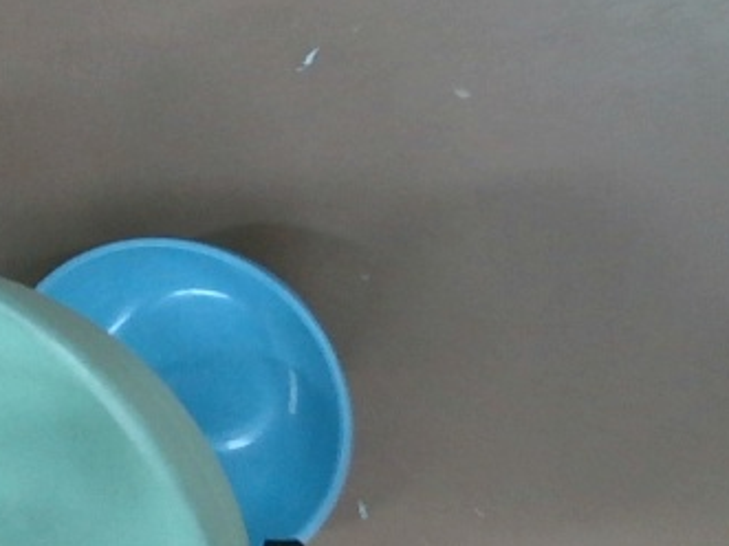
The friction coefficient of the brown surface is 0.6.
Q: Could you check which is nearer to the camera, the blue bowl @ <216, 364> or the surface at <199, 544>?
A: The surface at <199, 544>
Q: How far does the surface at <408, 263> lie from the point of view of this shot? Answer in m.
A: About 0.330 m
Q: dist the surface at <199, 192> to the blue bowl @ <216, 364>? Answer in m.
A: About 0.068 m
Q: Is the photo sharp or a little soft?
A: The photo is a little soft and grainy, without crisp detail.
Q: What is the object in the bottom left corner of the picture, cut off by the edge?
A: It is a pale green, rounded object that looks like a bowl.
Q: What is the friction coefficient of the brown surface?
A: It is 0.6.
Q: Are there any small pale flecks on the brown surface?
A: Yes, a few small pale flecks are scattered on it.
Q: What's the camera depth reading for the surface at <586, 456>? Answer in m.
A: About 0.339 m
